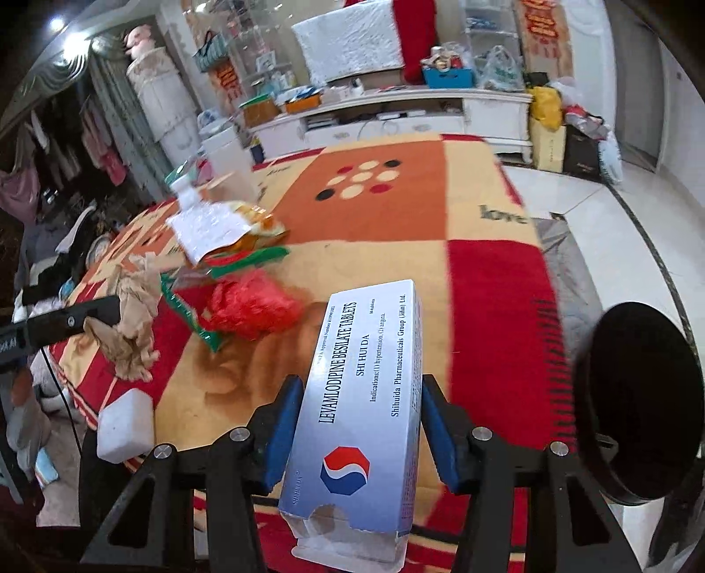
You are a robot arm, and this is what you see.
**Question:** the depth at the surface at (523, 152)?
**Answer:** 125.5 centimeters.

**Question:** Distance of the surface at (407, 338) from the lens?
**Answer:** 11.0 centimeters.

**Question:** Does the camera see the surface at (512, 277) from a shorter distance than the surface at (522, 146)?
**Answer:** Yes.

